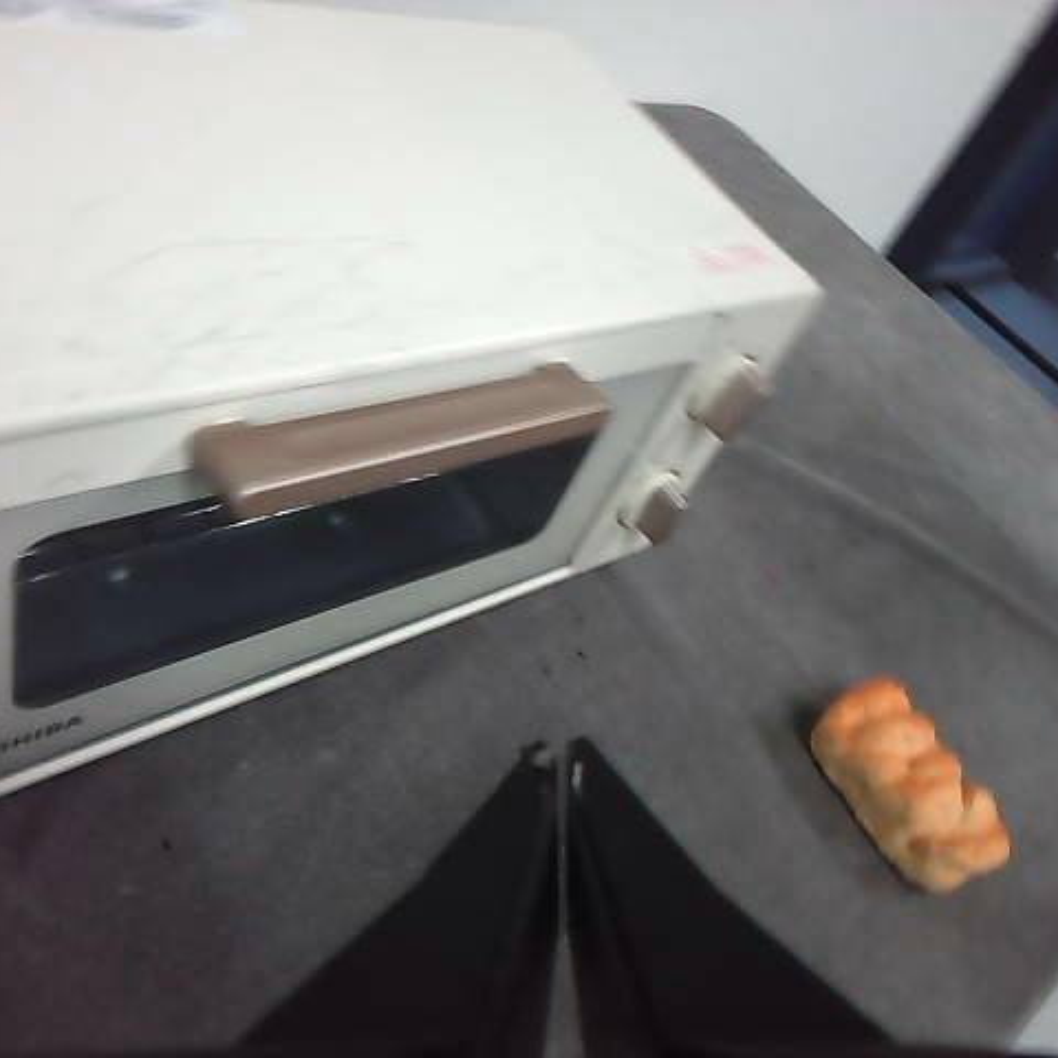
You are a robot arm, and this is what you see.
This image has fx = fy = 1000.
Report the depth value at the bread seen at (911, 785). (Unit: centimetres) 48.2 cm
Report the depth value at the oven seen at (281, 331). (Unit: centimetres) 27.8 cm
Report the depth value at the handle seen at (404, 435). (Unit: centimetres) 28.4 cm
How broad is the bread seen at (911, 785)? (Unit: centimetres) 5.9 cm
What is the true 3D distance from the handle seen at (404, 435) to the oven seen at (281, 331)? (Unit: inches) 1.7 in
